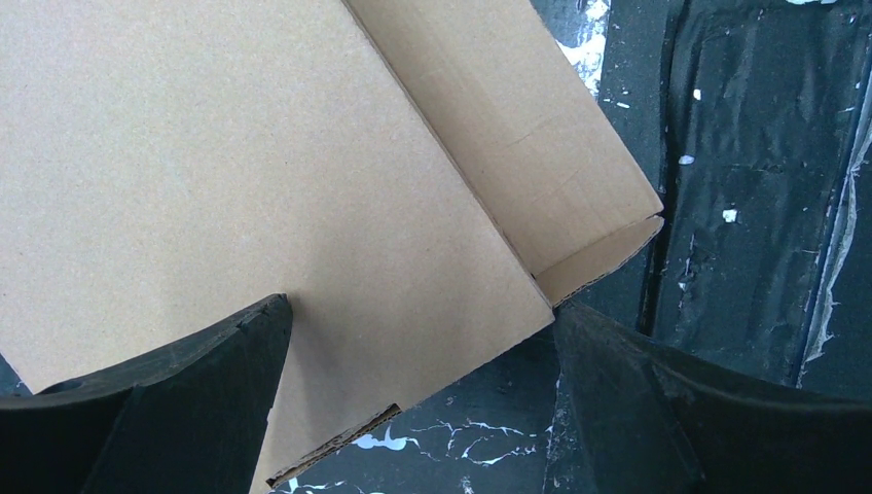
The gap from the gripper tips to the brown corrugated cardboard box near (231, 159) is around 3.0 inches.
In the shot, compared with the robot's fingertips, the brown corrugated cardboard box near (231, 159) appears higher.
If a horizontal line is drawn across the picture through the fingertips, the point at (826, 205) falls above it.
